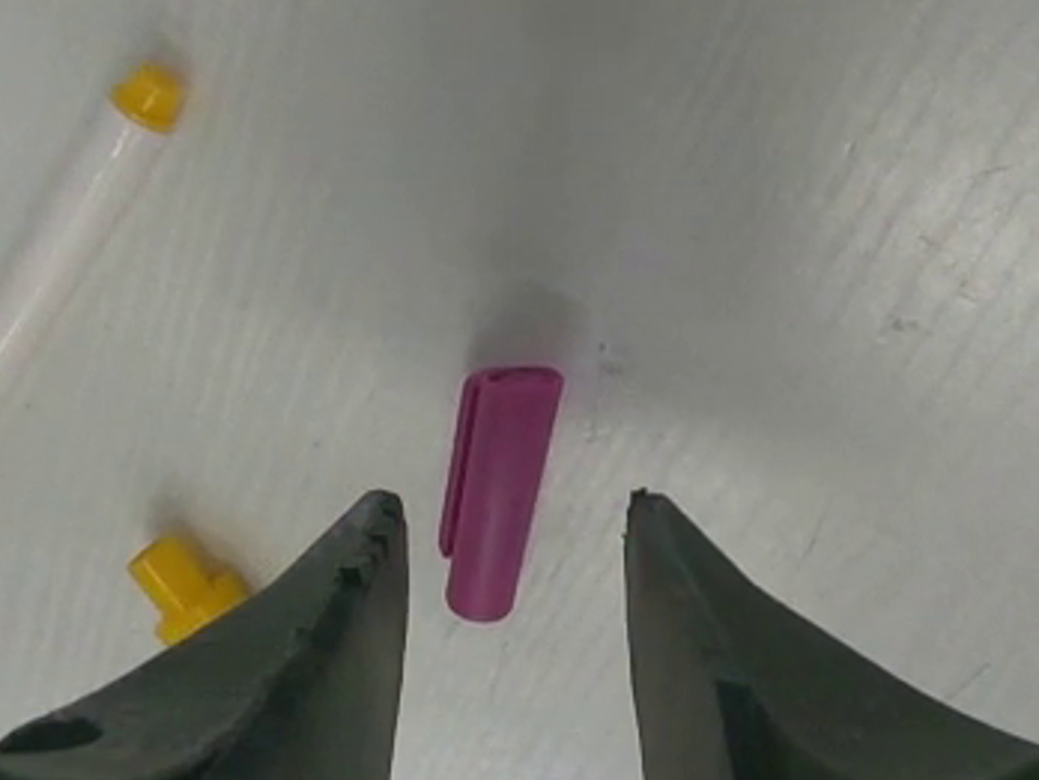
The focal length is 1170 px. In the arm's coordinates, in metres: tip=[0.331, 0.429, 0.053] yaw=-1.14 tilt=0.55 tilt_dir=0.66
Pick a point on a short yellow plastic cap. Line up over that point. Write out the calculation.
Short yellow plastic cap: pixel (153, 94)
Spot straight below the gripper: (538, 449)
Gap right in the picture ≈ -0.054 m
Gap up in the picture ≈ 0.050 m
Picture right, in the arm's axes = (cos(yaw), sin(yaw)) = (cos(-1.14), sin(-1.14)) = (0.418, -0.909)
Picture up, in the arm's axes = (-sin(yaw), cos(yaw)) = (0.909, 0.418)
Move = gap right * picture right + gap up * picture up = -0.054 * (0.418, -0.909) + 0.050 * (0.909, 0.418) = (0.023, 0.070) m
Goal = tip + move = (0.331, 0.429) + (0.023, 0.070) = (0.354, 0.499) m
Length of the move = sqrt(0.023^2 + 0.070^2) = 0.074 m
Lined up before the move (within 0.02 m)? 0.074 >= 0.02, so no
